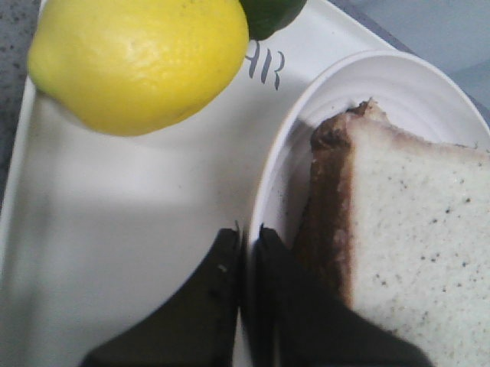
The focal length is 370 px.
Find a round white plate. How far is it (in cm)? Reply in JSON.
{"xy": [421, 99], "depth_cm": 20.5}
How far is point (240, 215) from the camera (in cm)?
20.4
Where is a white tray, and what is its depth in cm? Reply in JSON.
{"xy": [111, 218], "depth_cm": 15.8}
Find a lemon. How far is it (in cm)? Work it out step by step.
Pixel: (133, 65)
Opposite edges: (28, 67), (239, 67)
Span in the image = 239 - 28 = 211 px
True span: about 7.6 cm
Distance from the camera = focal length * true span / span in the image = 370 * 7.6 / 211 = 13.3 cm
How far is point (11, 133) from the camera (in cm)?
14.3
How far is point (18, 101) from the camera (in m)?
0.15
